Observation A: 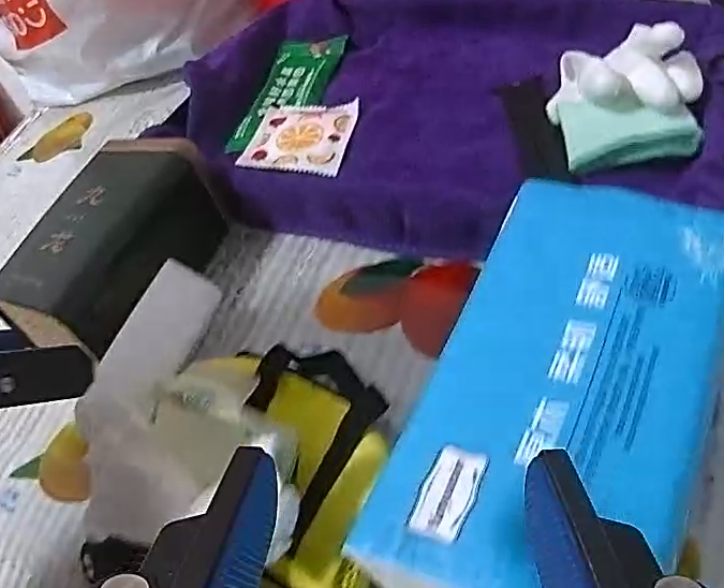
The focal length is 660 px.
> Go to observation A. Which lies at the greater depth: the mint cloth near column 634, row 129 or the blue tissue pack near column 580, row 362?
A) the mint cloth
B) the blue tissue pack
A
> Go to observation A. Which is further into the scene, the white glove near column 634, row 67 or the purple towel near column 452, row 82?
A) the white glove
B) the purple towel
B
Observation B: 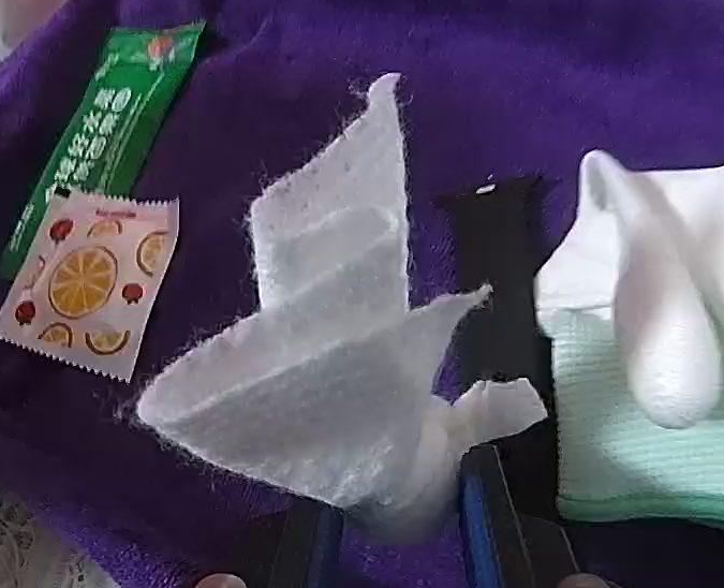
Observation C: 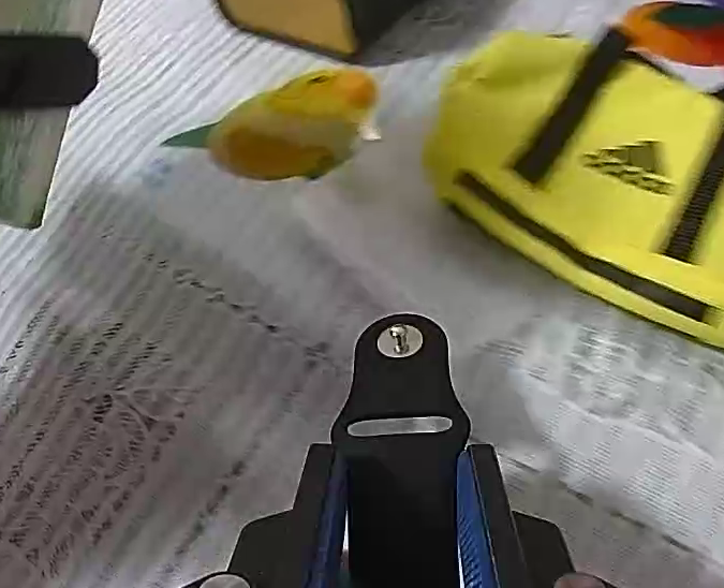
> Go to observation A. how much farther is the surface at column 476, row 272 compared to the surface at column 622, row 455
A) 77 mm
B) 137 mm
B
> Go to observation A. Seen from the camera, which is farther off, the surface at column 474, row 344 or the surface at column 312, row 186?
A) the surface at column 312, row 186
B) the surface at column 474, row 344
A
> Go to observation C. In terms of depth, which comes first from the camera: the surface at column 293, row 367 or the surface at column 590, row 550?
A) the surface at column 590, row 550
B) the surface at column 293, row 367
A
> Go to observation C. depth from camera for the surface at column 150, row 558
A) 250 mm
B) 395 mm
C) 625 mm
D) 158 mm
D
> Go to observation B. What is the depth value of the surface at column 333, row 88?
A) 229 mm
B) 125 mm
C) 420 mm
A
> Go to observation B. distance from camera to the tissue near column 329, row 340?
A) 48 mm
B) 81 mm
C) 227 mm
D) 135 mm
B
